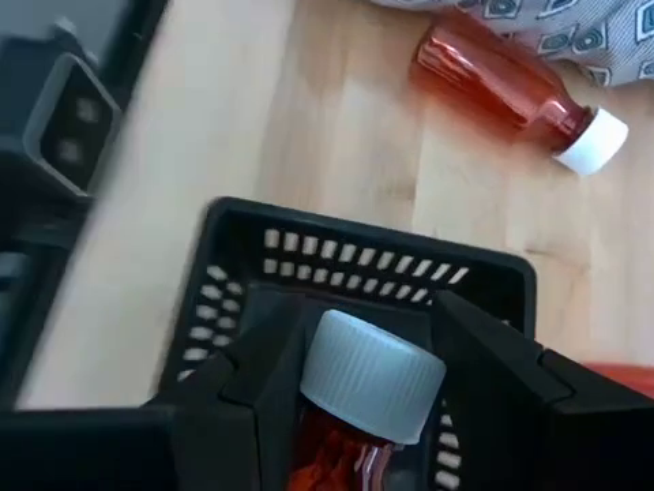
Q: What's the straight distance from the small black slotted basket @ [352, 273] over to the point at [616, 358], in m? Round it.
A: Estimated: 0.13 metres.
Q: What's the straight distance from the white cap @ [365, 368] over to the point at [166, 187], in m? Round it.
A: Estimated: 0.15 metres.
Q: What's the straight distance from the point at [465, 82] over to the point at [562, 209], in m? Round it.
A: Estimated: 0.08 metres.
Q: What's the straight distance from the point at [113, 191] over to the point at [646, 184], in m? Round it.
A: Estimated: 0.27 metres.
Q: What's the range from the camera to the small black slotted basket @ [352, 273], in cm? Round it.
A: Estimated at 17 centimetres.
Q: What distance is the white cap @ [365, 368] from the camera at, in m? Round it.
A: Roughly 0.09 metres.
